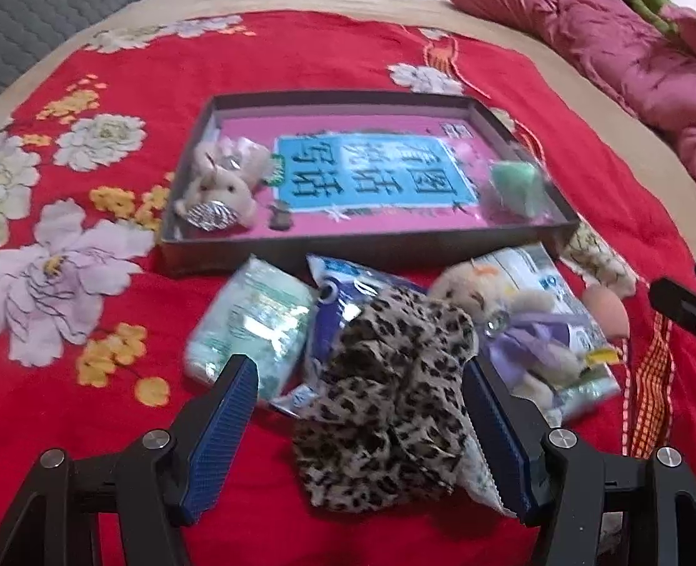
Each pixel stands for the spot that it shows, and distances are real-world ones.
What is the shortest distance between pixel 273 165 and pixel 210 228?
117 mm

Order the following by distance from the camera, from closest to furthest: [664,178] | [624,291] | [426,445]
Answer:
1. [426,445]
2. [624,291]
3. [664,178]

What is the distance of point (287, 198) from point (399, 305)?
15.6cm

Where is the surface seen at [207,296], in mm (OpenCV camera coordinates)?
(-85, 9, 223)

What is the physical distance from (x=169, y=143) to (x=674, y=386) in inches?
19.22

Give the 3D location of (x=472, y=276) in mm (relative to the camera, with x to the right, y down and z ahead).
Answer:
(70, -3, 211)

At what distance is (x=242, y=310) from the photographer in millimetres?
201

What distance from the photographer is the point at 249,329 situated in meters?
0.196

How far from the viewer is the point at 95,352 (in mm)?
186

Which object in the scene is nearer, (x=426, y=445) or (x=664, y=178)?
(x=426, y=445)

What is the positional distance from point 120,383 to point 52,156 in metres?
0.275

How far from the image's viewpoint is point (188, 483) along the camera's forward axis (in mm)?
65

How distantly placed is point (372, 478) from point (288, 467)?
0.045 metres

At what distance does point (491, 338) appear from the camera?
18.9 cm

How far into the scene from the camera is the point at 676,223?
36.2 cm

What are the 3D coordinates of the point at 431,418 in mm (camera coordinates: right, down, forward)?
(36, 59, 157)

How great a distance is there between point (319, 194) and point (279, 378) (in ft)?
0.543

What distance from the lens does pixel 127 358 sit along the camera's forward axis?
19.1 centimetres

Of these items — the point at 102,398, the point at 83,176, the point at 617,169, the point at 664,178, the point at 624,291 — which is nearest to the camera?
the point at 102,398

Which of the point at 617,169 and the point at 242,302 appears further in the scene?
the point at 617,169

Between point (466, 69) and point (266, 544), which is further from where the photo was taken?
point (466, 69)

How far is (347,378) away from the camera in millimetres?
167

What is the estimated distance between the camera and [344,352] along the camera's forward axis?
0.167m
